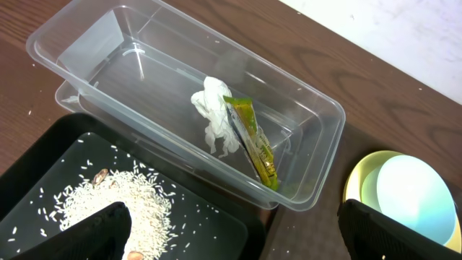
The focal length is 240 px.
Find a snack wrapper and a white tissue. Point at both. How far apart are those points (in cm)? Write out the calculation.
Snack wrapper: at (252, 141), depth ≈ 29.8 cm
White tissue: at (213, 115), depth ≈ 30.7 cm
Difference in the image plane ≈ 6.0 cm
Depth difference = 30.7 - 29.8 = 0.9 cm
Distance = √(difference in the image plane² + depth difference²) = √(6.0² + 0.9²) = 6.1 cm
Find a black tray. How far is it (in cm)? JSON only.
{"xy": [43, 151], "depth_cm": 26.9}
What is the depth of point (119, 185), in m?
0.287
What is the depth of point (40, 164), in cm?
27.1
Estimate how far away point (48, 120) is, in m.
0.299
